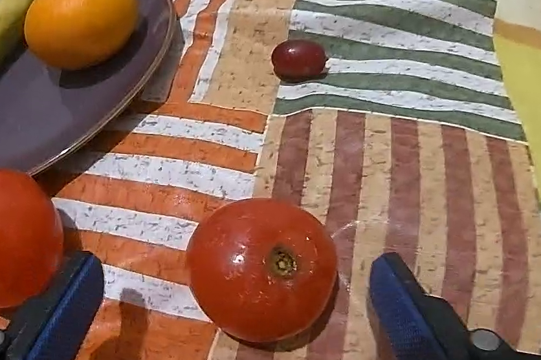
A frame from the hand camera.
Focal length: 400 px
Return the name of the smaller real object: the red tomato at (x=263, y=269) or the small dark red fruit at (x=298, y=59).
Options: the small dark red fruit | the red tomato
the small dark red fruit

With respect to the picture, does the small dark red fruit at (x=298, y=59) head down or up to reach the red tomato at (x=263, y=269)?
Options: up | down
down

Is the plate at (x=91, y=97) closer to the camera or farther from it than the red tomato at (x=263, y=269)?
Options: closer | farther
farther

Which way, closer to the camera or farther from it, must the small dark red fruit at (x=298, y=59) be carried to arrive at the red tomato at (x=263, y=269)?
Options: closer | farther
closer

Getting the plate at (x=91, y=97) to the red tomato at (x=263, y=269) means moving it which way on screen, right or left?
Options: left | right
right

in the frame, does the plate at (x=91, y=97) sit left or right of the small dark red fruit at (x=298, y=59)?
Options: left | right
left

